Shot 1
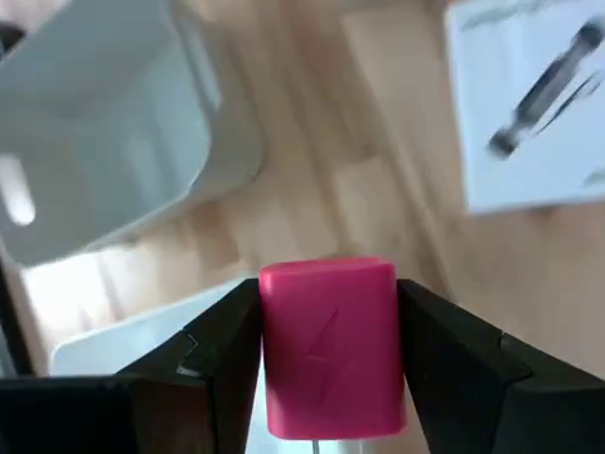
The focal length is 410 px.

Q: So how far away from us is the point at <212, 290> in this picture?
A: Approximately 29.3 cm.
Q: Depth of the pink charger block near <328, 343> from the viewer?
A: Approximately 9.2 cm.
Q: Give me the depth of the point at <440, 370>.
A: Approximately 8.0 cm.
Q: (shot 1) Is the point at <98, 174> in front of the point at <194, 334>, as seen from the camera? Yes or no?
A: No.
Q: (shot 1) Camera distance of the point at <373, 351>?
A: Approximately 9.1 cm.
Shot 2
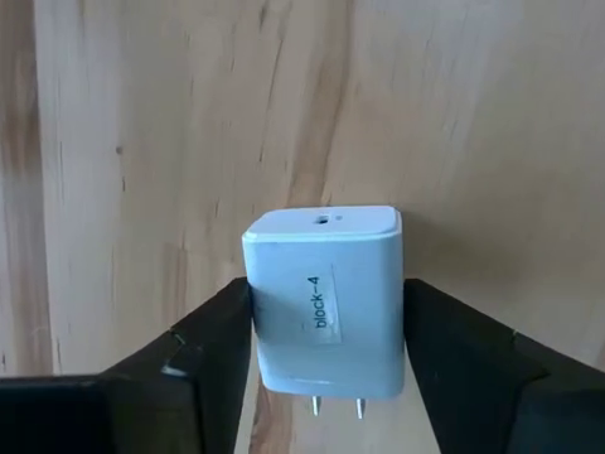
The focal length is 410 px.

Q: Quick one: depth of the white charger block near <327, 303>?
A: Approximately 9.3 cm.
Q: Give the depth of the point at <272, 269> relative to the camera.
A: Approximately 9.4 cm.
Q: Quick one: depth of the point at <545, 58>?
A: Approximately 9.5 cm.
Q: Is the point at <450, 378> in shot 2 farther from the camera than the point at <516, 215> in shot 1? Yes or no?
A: No.
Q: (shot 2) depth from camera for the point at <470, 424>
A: Approximately 7.3 cm.
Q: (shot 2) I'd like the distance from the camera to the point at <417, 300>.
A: Approximately 9.3 cm.
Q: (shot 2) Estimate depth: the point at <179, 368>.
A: Approximately 6.1 cm.
